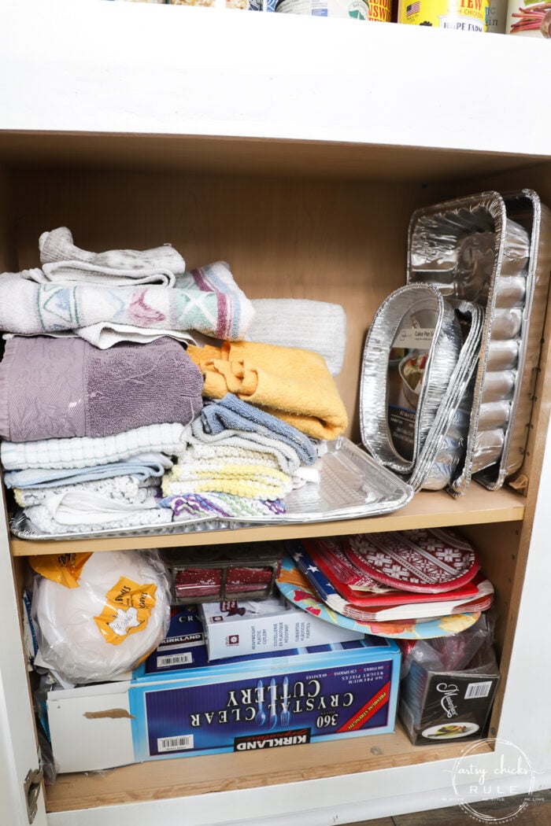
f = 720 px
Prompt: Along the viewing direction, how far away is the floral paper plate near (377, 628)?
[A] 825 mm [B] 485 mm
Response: A

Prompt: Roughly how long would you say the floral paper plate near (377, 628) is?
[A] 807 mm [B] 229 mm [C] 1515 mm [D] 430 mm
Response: B

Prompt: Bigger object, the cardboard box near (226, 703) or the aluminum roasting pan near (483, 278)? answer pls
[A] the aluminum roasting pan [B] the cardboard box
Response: B

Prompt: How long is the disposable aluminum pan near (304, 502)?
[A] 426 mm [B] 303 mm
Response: A

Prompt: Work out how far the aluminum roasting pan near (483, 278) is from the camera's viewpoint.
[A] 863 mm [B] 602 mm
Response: A

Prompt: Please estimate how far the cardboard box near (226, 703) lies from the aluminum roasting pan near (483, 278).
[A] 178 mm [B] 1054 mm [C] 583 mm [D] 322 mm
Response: C

